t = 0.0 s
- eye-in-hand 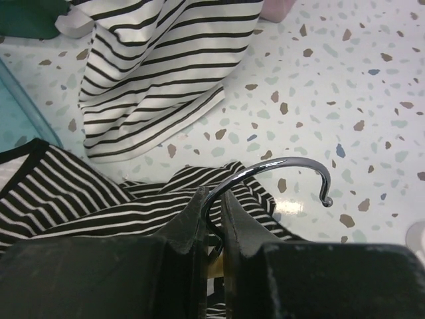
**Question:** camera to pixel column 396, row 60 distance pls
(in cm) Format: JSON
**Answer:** {"answer_cm": 42.7}

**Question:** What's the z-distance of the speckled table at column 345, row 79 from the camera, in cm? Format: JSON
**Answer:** {"answer_cm": 41.4}

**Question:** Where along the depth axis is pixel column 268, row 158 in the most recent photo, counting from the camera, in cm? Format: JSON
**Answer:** {"answer_cm": 37.4}

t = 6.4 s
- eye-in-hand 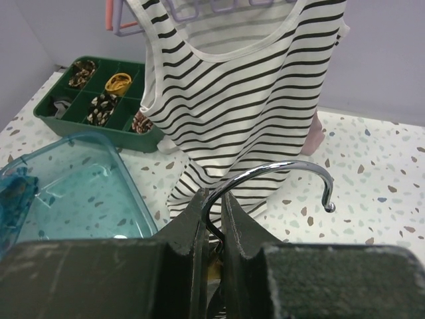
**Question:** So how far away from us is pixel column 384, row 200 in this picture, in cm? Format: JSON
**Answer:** {"answer_cm": 55.0}

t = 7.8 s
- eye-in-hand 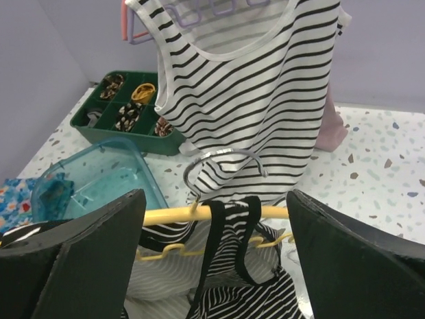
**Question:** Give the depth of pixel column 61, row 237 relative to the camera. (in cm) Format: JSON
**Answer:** {"answer_cm": 8.0}

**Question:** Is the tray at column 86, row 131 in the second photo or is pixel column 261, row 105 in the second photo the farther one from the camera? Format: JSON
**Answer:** {"answer": "tray at column 86, row 131 in the second photo"}

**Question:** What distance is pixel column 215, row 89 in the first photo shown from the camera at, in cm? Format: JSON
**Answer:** {"answer_cm": 38.4}

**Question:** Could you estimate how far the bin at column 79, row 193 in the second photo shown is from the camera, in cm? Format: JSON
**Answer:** {"answer_cm": 58.2}

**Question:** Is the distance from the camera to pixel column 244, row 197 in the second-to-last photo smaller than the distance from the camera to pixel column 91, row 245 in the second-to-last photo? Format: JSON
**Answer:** {"answer": false}

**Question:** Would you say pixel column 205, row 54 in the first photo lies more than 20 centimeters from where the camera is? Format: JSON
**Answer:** {"answer": true}

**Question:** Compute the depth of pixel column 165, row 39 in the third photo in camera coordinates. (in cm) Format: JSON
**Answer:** {"answer_cm": 35.6}

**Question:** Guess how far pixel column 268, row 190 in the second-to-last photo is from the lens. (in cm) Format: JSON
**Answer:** {"answer_cm": 51.1}

